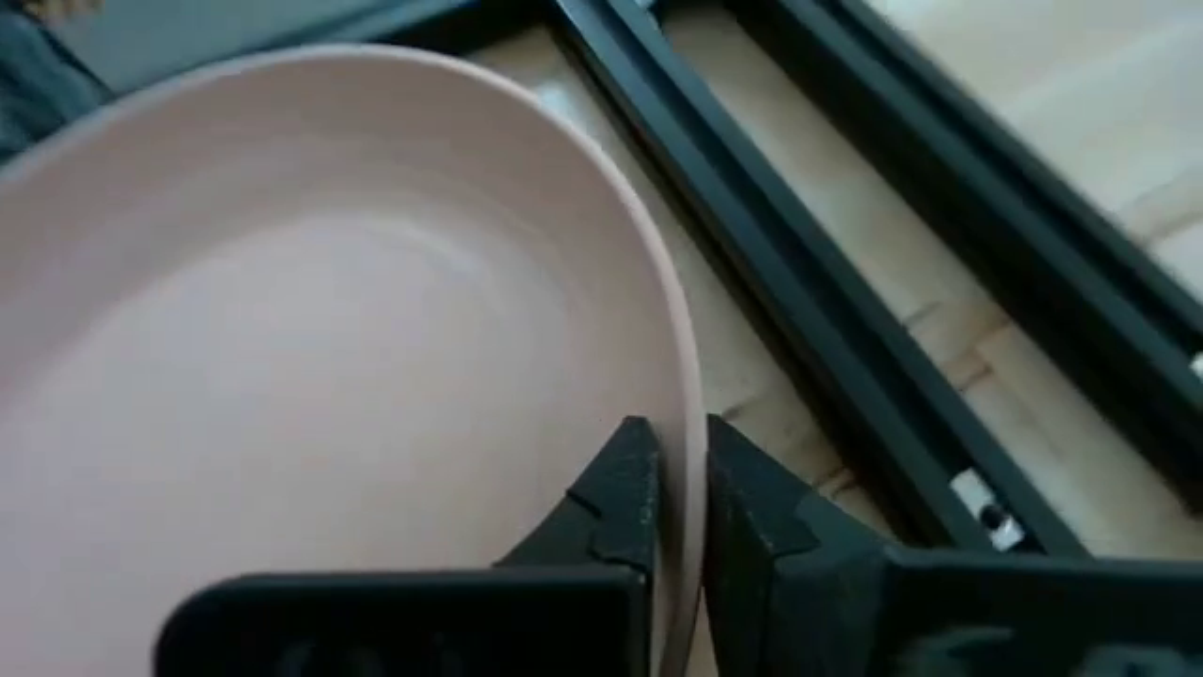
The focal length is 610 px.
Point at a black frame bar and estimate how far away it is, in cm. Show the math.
Location: (1104, 311)
Edge pixels: (962, 256), (1051, 172)
Apparent span = √((1051 − 962)² + (256 − 172)²) = 122 px
Real span ≈ 2.8 cm
Distance from the camera = focal length × real span / apparent span = 610 × 2.8 / 122 = 14.0 cm
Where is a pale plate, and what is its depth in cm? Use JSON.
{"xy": [344, 318], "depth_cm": 14.7}
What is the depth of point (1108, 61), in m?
0.169
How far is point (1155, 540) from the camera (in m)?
0.117
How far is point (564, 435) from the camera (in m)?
0.128
